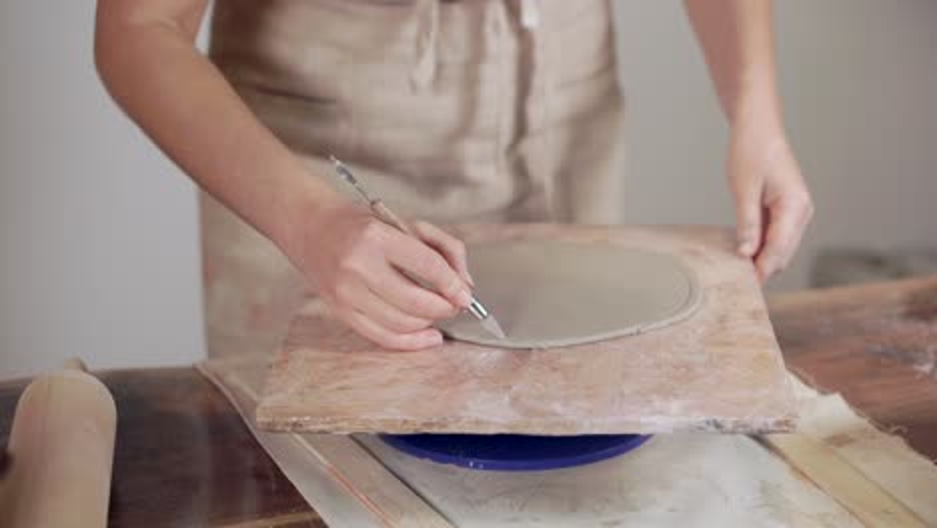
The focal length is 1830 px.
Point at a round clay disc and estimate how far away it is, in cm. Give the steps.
Location: (573, 293)
Edges: (441, 325), (697, 289)
Size in pixels = √((697 - 441)² + (325 - 289)²) = 259 px
Real size ≈ 17.6 cm
Distance = focal length × real size / size in pixels = 1830 × 17.6 / 259 = 124.4 cm
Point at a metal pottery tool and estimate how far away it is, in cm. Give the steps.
Location: (405, 229)
Edges: (329, 157), (503, 337)
Size in pixels = √((503 - 329)² + (337 - 157)²) = 250 px
Real size ≈ 16.4 cm
Distance = focal length × real size / size in pixels = 1830 × 16.4 / 250 = 120.0 cm
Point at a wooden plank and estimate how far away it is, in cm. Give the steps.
Location: (553, 381)
Edges: (265, 397), (773, 341)
Size in pixels = √((773 - 265)² + (397 - 341)²) = 511 px
Real size ≈ 31.3 cm
Distance = focal length × real size / size in pixels = 1830 × 31.3 / 511 = 112.1 cm
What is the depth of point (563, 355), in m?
1.152
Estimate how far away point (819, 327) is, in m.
1.422
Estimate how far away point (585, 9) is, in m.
1.533
